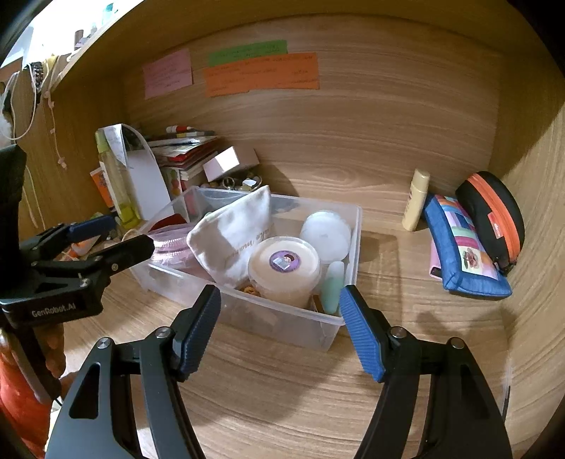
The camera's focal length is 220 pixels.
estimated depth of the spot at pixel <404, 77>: 22 centimetres
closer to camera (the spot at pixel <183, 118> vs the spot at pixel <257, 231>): The spot at pixel <257, 231>
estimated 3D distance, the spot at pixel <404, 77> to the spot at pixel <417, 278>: 29 centimetres
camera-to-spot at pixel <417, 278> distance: 25 centimetres
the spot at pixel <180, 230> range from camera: 22 centimetres
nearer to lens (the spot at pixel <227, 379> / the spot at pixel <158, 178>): The spot at pixel <227, 379>
